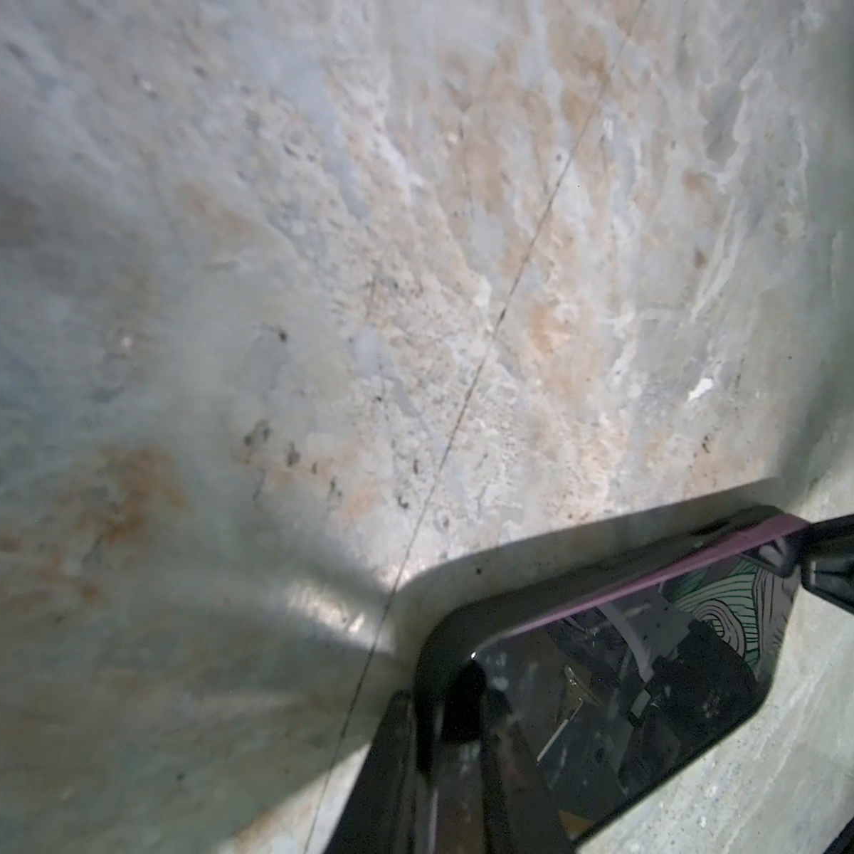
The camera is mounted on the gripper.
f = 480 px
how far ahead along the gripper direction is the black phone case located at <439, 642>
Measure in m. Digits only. 0.008
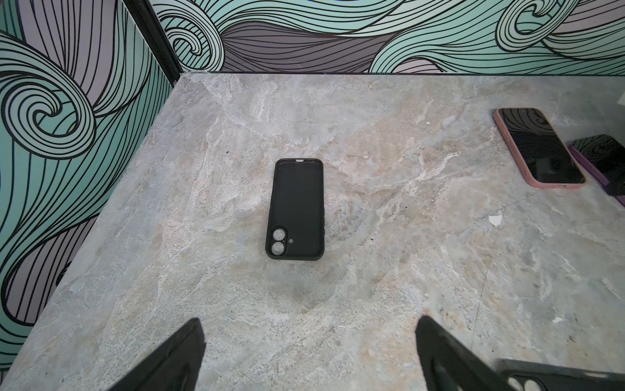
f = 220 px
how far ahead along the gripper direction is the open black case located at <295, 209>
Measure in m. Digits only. 0.209
